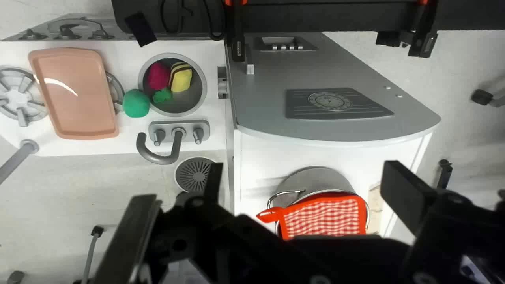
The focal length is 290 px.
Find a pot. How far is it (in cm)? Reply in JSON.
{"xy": [314, 180], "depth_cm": 36.0}
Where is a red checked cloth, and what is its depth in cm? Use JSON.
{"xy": [326, 216], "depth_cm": 35.8}
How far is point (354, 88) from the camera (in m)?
0.436
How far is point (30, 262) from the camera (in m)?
1.670
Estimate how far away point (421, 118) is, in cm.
35.6
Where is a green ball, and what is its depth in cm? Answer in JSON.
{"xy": [135, 101], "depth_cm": 67.7}
